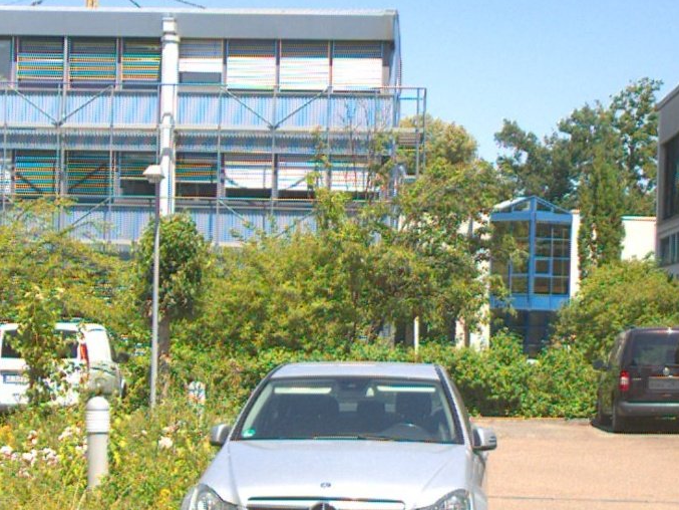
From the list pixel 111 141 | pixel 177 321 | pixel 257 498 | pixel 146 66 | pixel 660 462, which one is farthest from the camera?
pixel 146 66

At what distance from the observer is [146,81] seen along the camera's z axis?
52.0m

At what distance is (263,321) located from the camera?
1403 inches

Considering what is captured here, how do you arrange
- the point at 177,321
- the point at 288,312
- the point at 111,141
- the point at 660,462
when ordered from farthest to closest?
the point at 111,141
the point at 288,312
the point at 177,321
the point at 660,462

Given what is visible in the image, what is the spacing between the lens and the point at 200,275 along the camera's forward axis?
1232 inches

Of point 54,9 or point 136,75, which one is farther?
point 136,75

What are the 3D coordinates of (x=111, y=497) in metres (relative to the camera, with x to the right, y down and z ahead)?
(-1.46, 1.48, 10.28)

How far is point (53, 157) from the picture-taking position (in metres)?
52.0

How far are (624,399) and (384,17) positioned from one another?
18.7m

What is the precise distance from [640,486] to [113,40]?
30.1 metres

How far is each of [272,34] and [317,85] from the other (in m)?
1.87

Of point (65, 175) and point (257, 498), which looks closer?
point (257, 498)

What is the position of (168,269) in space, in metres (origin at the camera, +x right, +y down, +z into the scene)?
(-3.29, 0.28, 31.15)

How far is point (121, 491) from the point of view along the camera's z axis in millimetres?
10480

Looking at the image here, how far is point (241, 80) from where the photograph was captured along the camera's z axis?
45.9 meters

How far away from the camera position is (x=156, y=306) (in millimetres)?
29594

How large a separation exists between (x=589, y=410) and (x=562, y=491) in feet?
50.7

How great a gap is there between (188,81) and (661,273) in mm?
15961

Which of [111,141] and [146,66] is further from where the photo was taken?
[146,66]

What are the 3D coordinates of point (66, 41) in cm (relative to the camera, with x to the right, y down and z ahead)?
(-776, -577, 4616)

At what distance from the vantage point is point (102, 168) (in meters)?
52.1

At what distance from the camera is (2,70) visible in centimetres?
5388

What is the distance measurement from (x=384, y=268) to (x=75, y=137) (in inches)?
579
